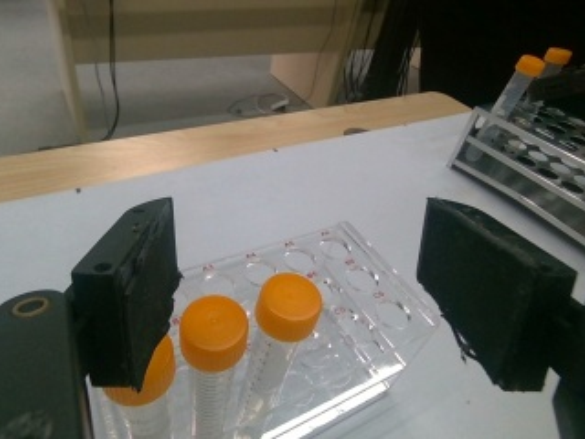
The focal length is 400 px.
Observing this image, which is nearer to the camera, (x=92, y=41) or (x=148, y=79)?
(x=92, y=41)

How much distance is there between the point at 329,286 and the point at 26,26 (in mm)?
3039

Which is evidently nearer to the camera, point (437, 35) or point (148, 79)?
point (437, 35)

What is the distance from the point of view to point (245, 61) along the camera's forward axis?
2.534 meters

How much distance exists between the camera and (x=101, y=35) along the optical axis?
1256 millimetres

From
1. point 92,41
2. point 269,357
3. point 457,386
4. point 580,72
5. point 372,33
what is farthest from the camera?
point 372,33

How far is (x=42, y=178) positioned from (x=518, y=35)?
1.236 m

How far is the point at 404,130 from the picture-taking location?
1.701 feet

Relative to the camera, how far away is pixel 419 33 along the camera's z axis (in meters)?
1.473

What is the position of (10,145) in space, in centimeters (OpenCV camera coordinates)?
(-109.5, -28.8, 143.9)

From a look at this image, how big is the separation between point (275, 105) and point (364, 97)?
631 millimetres

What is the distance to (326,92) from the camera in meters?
1.987

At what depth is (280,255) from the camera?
21.4 cm

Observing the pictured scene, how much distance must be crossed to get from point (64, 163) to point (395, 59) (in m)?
1.388

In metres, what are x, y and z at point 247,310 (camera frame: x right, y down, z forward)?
(-0.021, 0.042, 0.185)

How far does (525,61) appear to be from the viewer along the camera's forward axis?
377 mm

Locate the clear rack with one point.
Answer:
[364, 302]

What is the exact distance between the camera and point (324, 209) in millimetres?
366
